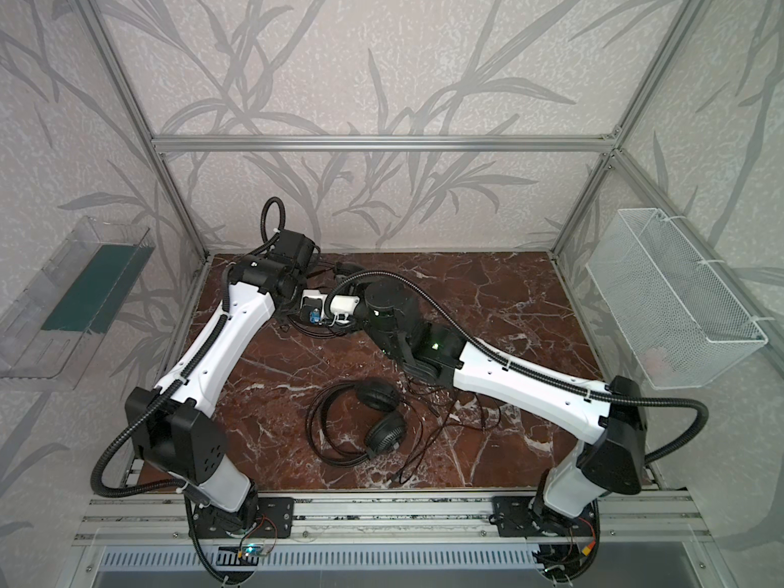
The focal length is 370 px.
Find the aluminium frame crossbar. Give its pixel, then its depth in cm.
(163, 145), 95.6 cm
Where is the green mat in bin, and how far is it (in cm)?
(109, 276), 67.8 cm
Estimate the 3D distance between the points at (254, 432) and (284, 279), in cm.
48.7
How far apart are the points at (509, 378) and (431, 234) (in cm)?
80.7
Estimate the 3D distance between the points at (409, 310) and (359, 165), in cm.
65.8
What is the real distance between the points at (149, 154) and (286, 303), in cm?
65.8
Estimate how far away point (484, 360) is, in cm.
49.8
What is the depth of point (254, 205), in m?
1.137
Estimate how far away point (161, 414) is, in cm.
47.3
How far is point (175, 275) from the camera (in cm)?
113.0
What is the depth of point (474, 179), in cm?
107.6
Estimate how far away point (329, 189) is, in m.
1.102
